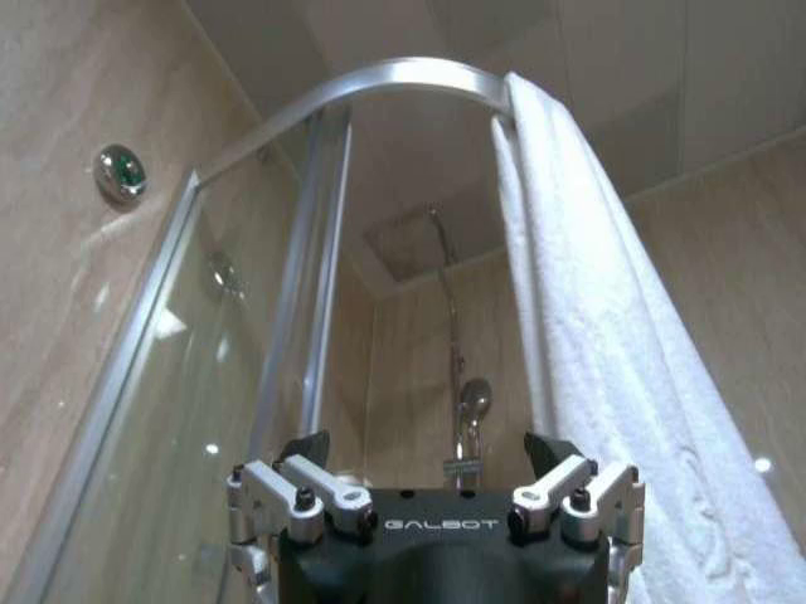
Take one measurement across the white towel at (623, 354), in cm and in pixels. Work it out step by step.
Actual size ~ 21.9 cm
Edge pixels: (533, 401), (682, 325)
Size in the image = sqrt((682 - 533)**2 + (401 - 325)**2) = 167 px
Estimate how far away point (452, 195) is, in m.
1.395
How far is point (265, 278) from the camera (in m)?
1.164
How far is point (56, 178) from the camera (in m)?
0.733
